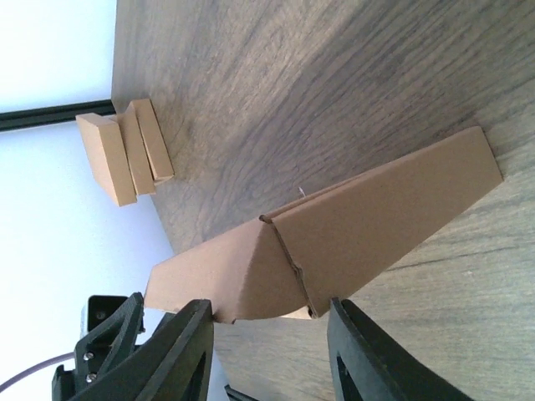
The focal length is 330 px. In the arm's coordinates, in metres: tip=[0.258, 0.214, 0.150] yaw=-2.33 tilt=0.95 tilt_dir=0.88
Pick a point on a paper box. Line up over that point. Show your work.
Paper box: pixel (309, 252)
Going straight down, the gripper lands at: (490, 193)
Error right in the picture: about -0.002 m
Error up in the picture: about 0.016 m (measured in the arm's xy plane; from this camera angle, the point appears below the landing spot)
Picture right, in the arm's axes = (cos(yaw), sin(yaw)) = (cos(-2.33), sin(-2.33)) = (-0.688, -0.725)
Picture up, in the arm's axes = (-sin(yaw), cos(yaw)) = (0.725, -0.688)
Move = error right * picture right + error up * picture up = -0.002 * (-0.688, -0.725) + 0.016 * (0.725, -0.688) = (0.013, -0.010) m
Target = tip + move = (0.258, 0.214) + (0.013, -0.010) = (0.271, 0.204) m
Distance to move = sqrt(0.013^2 + (-0.010)^2) = 0.016 m
Lined up already (within 0.02 m)? 0.016 < 0.02, so yes
